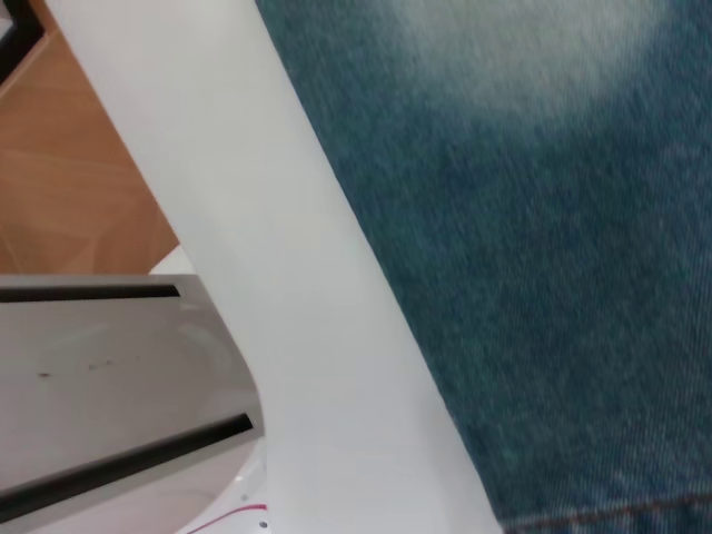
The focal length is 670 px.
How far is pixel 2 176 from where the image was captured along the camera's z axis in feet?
4.606

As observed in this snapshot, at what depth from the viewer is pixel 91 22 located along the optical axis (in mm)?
267

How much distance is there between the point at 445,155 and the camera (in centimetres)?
20.9

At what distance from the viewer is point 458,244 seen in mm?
207

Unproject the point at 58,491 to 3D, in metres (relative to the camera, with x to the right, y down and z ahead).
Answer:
(-0.200, 0.146, 0.446)

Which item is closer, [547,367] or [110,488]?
[547,367]

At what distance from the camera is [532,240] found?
19.9 centimetres

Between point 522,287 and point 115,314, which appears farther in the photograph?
point 115,314

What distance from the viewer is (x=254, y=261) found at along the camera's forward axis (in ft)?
0.782

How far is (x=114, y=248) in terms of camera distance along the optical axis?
1.287 meters

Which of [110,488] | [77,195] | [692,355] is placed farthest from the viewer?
[77,195]

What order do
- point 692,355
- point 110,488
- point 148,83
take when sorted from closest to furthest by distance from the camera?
1. point 692,355
2. point 148,83
3. point 110,488

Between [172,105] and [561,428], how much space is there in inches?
6.92

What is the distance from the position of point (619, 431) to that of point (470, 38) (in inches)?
4.81

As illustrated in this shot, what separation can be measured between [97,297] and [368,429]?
0.444m

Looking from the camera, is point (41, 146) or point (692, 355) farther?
point (41, 146)

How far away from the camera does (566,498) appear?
195 mm

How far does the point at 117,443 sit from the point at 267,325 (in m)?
0.322

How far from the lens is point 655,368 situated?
185 millimetres

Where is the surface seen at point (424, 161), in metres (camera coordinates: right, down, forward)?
(0.019, -0.034, 0.211)

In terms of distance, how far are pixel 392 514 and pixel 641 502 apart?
75 mm

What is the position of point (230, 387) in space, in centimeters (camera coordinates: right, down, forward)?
(-12.9, 11.6, 65.9)

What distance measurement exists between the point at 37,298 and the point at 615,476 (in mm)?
479
